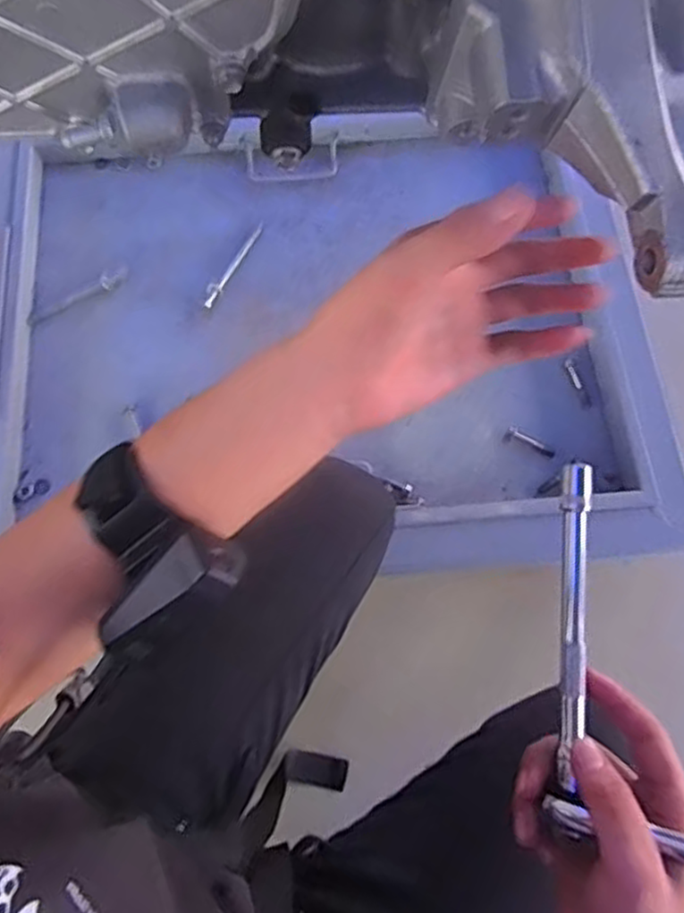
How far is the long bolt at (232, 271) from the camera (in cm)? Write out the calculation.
Edges: (260, 223), (202, 310)
Physical span ≈ 12.6 cm
Apparent span = √((260 − 202)² + (310 − 223)²) = 105 px
Focal length ≈ 700 px
Distance from the camera = focal length × physical span ÷ apparent span = 700 × 12.6 ÷ 105 = 84.0 cm
